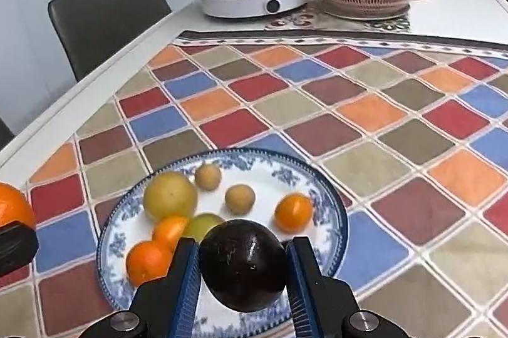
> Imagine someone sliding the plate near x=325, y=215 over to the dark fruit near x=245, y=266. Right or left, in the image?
Left
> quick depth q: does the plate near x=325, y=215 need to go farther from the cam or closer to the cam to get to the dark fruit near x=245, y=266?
Closer
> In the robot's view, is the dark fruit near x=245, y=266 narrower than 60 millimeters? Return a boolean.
True
